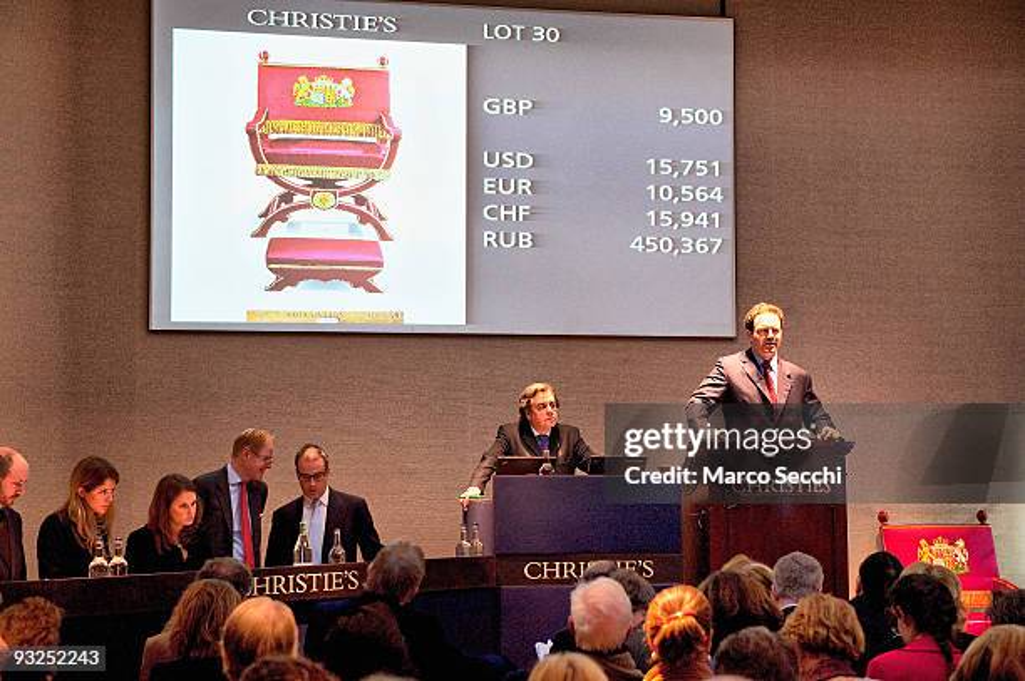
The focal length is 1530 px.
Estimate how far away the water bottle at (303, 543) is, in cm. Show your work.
Opposite edges: (302, 520), (302, 565)
Physical span ~ 19.7 cm
Apparent span = 565 - 520 = 45 px
Distance = focal length * physical span / apparent span = 1530 * 19.7 / 45 = 669.8 cm
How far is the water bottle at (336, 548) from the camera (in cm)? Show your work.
Opposite edges: (338, 528), (336, 564)
Physical span ~ 16.0 cm
Apparent span = sqrt((338 - 336)**2 + (564 - 528)**2) = 36 px
Distance = focal length * physical span / apparent span = 1530 * 16.0 / 36 = 680.0 cm
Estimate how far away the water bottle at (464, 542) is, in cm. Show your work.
Opposite edges: (463, 524), (463, 557)
Physical span ~ 15.3 cm
Apparent span = 557 - 524 = 33 px
Distance = focal length * physical span / apparent span = 1530 * 15.3 / 33 = 709.4 cm
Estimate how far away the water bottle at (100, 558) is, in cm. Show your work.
Opposite edges: (99, 539), (99, 577)
Physical span ~ 14.6 cm
Apparent span = 577 - 539 = 38 px
Distance = focal length * physical span / apparent span = 1530 * 14.6 / 38 = 587.8 cm
